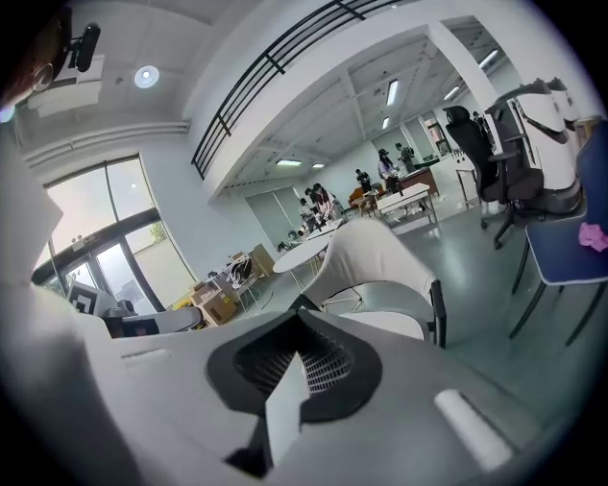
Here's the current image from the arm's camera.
the depth at the spot at pixel x=343, y=231? ~0.61 m
What depth would a depth sensor at the camera report for the spot at pixel x=362, y=156? ~4.84 m
How far into the scene is the spot at pixel x=295, y=126, counting from the camera? ~2.56 m
distance the spot at pixel x=362, y=156 and the spot at pixel x=179, y=230 ~6.27 m
Is the spot at pixel x=314, y=172 farther from the camera than the spot at pixel x=179, y=230? Yes or no? Yes
Can you tell me whether the spot at pixel x=322, y=267 or the spot at pixel x=182, y=292 is closer to the camera? The spot at pixel x=322, y=267
Can you estimate how far the spot at pixel x=343, y=231 is from the spot at pixel x=314, y=172? ~6.03 m
Say how far the spot at pixel x=295, y=126 is from the spot at pixel x=322, y=267. ~3.23 m
